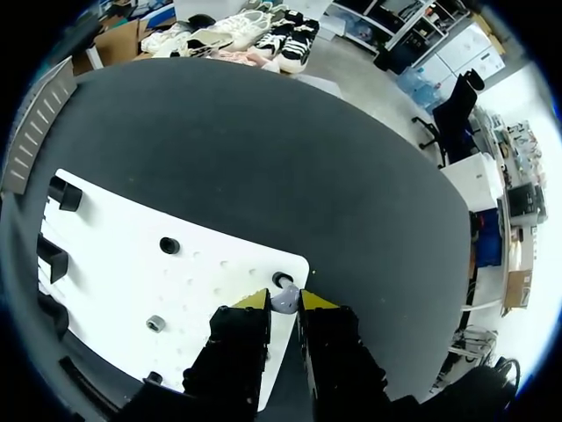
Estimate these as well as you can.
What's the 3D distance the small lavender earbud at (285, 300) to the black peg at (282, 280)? 2.1 cm
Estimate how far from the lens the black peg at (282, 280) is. 11.3 cm
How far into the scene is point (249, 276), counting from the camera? 12.2 cm
